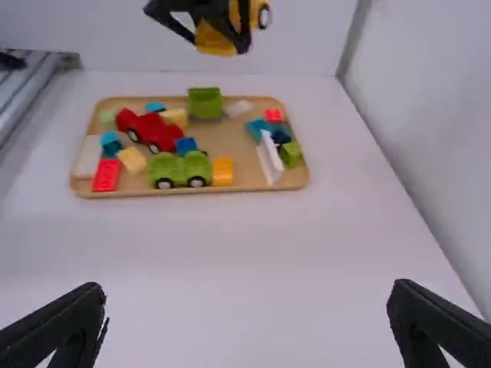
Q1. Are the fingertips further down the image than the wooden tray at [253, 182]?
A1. yes

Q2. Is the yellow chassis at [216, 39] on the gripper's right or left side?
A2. left

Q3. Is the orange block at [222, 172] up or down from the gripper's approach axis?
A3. down

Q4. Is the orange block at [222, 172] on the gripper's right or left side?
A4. left

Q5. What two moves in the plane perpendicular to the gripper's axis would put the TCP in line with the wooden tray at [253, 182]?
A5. 0.009 meters right, 0.135 meters down

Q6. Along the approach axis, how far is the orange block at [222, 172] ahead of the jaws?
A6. about 0.369 meters

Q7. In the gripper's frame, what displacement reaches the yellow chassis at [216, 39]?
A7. 0.034 meters left, 0.076 meters up, 0.294 meters forward

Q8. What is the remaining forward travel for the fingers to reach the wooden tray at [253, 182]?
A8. about 0.376 meters

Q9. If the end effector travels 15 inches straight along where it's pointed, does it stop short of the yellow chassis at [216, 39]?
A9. no

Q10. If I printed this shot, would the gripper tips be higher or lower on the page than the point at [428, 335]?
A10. higher

